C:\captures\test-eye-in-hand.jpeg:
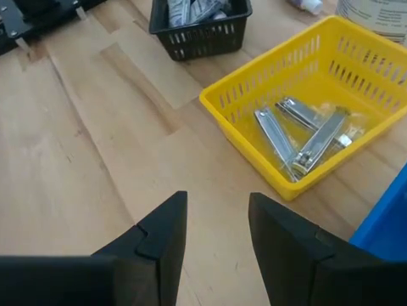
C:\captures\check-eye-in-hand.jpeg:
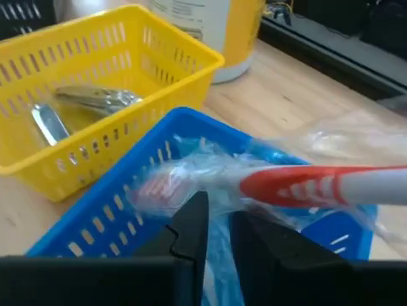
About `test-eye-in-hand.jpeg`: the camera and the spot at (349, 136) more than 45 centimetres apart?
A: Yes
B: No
B
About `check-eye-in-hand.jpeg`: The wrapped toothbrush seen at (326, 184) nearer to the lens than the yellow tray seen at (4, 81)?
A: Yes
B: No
A
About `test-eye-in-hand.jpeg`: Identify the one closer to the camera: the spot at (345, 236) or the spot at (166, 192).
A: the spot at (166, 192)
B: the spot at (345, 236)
B
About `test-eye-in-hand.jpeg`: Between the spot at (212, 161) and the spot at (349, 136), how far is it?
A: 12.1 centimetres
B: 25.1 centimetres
A
